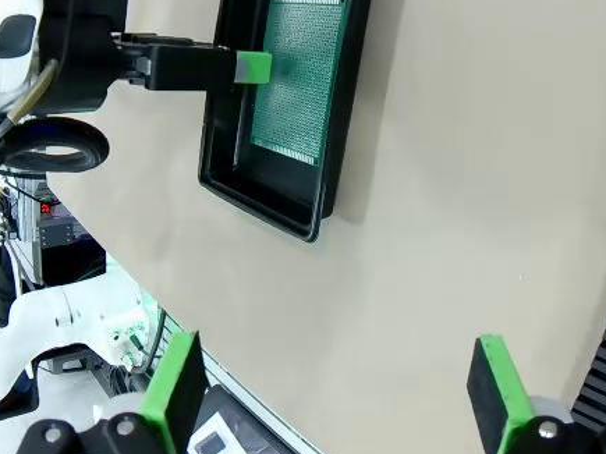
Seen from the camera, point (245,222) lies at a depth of 42 cm.
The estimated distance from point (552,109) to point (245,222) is 27 cm.
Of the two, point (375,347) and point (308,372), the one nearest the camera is point (375,347).
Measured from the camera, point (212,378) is 79 cm away.
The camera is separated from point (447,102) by 27 cm.
